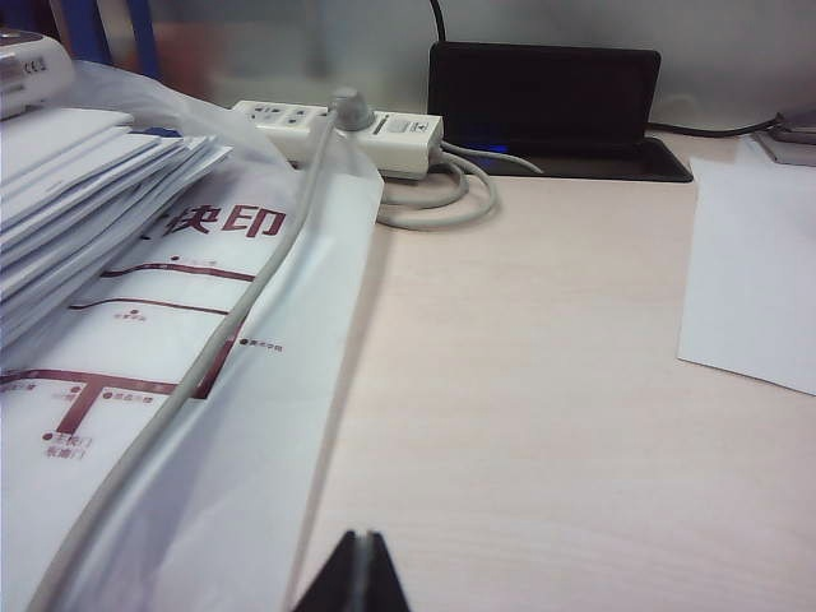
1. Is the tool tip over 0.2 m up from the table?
no
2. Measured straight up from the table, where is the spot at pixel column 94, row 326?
0.031 m
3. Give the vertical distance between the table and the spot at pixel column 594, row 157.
0.000 m
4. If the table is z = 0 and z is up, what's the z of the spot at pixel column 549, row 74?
0.062 m
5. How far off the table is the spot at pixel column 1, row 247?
0.076 m
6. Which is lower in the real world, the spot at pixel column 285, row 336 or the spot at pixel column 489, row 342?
the spot at pixel column 489, row 342
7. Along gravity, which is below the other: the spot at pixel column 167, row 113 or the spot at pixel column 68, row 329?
the spot at pixel column 68, row 329
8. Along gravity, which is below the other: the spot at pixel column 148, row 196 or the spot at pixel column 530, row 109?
the spot at pixel column 530, row 109
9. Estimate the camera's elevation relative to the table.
0.216 m
